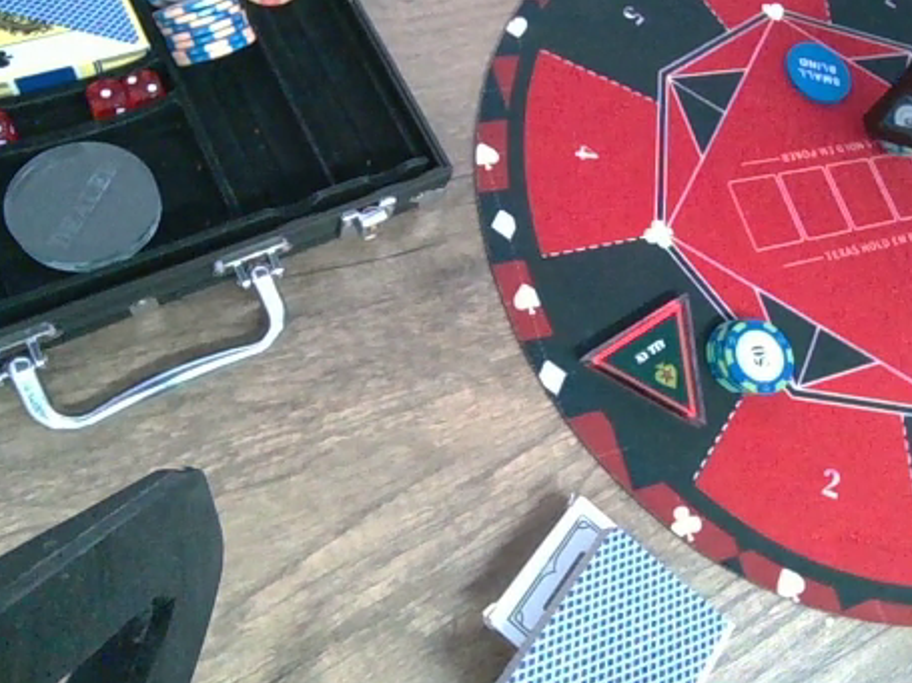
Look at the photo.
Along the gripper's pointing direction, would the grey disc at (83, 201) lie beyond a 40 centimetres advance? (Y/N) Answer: N.
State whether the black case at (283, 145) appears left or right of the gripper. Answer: Left.
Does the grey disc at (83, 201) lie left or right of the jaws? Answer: Left.
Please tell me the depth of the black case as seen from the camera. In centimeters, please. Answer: 38.9 centimetres.
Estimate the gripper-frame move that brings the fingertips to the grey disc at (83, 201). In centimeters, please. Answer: Left by 21.8 centimetres, down by 6.3 centimetres and forward by 24.5 centimetres.
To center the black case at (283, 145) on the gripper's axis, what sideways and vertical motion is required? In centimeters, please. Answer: Left by 14.5 centimetres and down by 5.5 centimetres.
